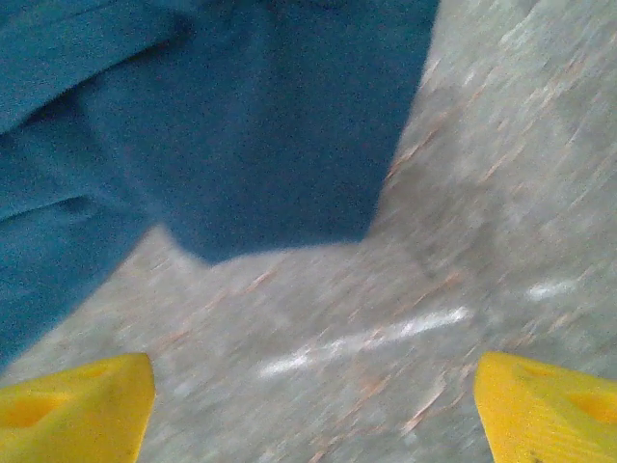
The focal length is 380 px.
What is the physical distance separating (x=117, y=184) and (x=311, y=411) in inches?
5.58

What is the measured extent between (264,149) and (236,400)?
135 mm

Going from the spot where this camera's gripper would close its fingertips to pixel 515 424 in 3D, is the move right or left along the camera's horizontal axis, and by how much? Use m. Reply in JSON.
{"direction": "right", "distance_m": 0.041}

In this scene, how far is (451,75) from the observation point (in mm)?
133

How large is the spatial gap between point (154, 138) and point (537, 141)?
5.50 inches

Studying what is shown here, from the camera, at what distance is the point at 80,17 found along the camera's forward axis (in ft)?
0.43

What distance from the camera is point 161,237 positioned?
183mm

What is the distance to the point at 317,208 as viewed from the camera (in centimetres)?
15.4

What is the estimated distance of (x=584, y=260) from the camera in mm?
138

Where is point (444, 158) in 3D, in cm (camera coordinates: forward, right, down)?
(14.1, 5.0, -2.6)

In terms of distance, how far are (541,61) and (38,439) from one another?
16.2cm

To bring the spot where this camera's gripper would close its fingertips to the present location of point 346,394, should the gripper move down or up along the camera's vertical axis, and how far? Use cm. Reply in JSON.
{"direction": "down", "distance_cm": 4.4}

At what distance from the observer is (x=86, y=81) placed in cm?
14.3

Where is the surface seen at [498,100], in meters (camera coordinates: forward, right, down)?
(0.131, 0.065, -0.045)

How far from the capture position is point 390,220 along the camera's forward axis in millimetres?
152

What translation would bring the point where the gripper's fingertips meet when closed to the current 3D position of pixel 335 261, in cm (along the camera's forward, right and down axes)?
(7.0, 1.0, -2.1)

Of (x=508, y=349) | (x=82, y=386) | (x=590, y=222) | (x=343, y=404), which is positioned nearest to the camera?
(x=82, y=386)

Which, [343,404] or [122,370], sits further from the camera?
[343,404]

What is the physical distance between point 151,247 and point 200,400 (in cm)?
9.0

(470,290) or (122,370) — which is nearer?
(122,370)

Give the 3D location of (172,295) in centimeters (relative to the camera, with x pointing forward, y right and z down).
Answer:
(19.1, -7.1, 3.4)

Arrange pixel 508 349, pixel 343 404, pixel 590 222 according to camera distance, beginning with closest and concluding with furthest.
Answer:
pixel 590 222, pixel 508 349, pixel 343 404

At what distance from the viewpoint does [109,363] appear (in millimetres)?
84

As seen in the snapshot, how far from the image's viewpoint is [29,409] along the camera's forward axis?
7.1 cm

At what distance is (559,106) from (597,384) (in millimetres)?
95

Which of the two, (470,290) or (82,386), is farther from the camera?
(470,290)

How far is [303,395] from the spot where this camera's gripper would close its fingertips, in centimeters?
10.6
